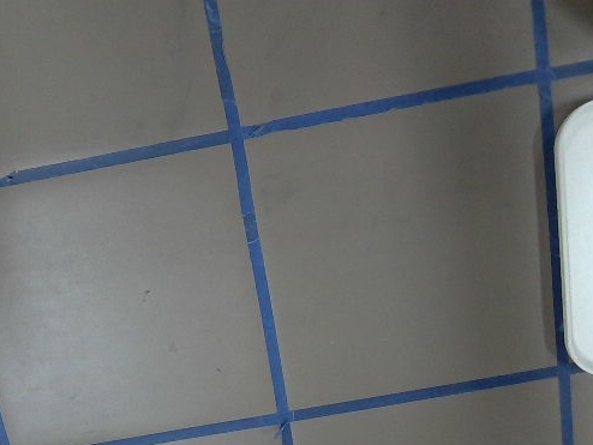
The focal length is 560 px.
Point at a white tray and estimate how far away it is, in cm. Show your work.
Location: (582, 134)
Opposite edges: (581, 107), (581, 367)
Span in the image = 367 - 107 = 260 px
Actual span ≈ 20.8 cm
Distance = focal length * actual span / span in the image = 560 * 20.8 / 260 = 44.8 cm
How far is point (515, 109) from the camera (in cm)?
42.9
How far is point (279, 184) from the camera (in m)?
0.442
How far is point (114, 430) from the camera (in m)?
0.486
